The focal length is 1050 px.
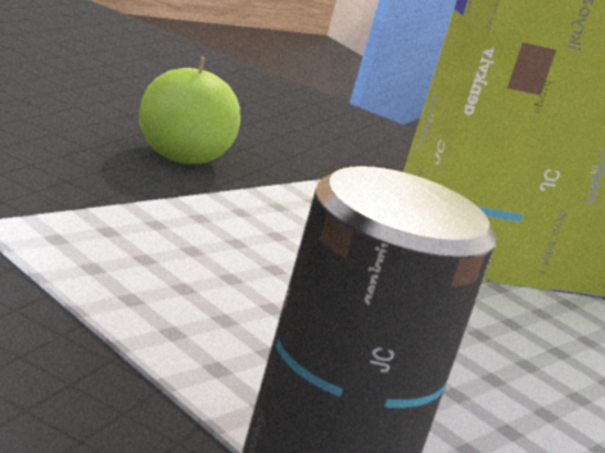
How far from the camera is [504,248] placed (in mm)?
627

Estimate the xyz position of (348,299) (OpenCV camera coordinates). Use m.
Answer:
(0.015, 0.024, 0.350)

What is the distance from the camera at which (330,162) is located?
77.3 cm

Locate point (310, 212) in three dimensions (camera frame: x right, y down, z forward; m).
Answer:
(0.003, -0.005, 0.366)

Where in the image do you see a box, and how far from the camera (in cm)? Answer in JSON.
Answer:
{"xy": [581, 99], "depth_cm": 59.3}

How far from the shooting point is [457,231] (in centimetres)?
35.2

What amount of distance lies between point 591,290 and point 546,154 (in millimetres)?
103

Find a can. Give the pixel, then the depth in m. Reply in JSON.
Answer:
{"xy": [365, 343], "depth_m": 0.353}

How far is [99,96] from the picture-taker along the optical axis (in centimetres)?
77.5

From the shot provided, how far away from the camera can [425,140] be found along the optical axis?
630 mm

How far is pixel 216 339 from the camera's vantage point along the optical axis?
0.49 meters

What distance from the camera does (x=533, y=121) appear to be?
0.59 meters

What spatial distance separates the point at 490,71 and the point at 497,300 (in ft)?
0.45

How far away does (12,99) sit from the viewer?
0.72m
